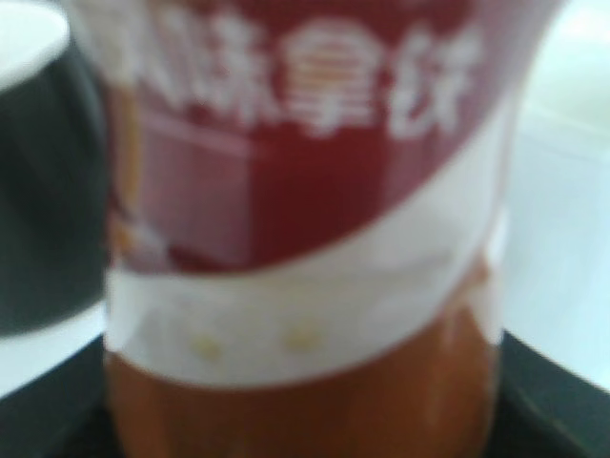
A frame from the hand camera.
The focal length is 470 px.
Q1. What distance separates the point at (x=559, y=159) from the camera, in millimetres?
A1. about 254mm

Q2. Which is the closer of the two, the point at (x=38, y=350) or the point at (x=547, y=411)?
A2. the point at (x=547, y=411)

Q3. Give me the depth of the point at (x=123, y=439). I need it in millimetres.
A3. about 68mm

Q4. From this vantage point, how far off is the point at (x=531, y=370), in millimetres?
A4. about 77mm

